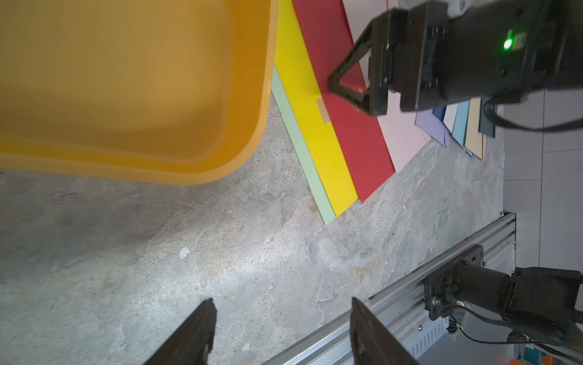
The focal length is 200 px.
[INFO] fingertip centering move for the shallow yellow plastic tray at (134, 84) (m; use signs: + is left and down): [0.11, -0.09]
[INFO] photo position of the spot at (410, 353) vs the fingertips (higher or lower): lower
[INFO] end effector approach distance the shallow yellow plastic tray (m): 0.10
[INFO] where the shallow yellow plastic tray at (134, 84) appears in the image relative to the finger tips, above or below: above
